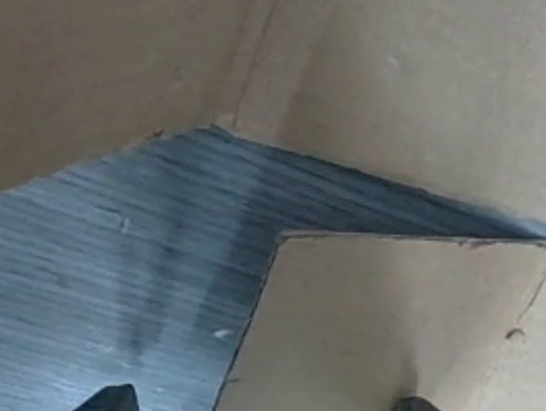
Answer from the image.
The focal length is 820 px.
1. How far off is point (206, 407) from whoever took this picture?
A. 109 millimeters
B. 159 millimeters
B.
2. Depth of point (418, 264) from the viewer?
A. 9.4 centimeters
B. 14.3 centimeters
B.
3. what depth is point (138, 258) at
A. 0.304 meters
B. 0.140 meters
B.
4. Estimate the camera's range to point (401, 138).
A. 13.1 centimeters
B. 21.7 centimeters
A.
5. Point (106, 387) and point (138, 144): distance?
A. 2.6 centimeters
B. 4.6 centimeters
B.
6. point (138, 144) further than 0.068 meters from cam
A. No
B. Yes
B.
